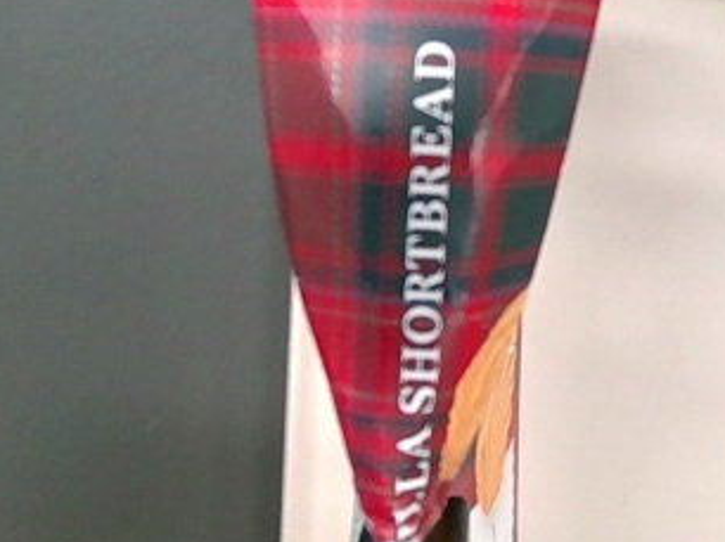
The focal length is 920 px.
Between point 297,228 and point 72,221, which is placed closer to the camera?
point 297,228

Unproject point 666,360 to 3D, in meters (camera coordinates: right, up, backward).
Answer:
(0.117, -0.035, -0.344)

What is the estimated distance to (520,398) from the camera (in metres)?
0.347

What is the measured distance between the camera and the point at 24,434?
0.351 metres

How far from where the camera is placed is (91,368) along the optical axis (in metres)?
0.345

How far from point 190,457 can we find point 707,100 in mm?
231

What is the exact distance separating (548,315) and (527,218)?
0.236 m

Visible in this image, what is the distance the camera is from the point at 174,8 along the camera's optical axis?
312 mm

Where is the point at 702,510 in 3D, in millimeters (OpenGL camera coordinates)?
(138, -97, -361)

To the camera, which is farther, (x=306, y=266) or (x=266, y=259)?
(x=266, y=259)

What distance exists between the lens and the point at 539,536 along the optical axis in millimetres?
364

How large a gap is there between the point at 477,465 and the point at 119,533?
261 millimetres

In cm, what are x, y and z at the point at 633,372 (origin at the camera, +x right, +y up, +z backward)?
(10.5, -3.9, -34.5)

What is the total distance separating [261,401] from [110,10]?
146 mm

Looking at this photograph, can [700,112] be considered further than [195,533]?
No

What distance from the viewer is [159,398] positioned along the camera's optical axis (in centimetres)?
34.7

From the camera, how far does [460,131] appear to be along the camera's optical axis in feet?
0.341

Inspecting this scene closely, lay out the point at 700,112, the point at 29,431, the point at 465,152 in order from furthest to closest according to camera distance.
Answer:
the point at 29,431
the point at 700,112
the point at 465,152

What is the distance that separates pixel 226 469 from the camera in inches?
13.96

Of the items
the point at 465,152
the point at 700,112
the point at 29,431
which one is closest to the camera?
the point at 465,152

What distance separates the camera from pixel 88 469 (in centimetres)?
35.5

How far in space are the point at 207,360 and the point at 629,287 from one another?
15.8 cm

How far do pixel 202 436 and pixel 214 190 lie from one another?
93mm
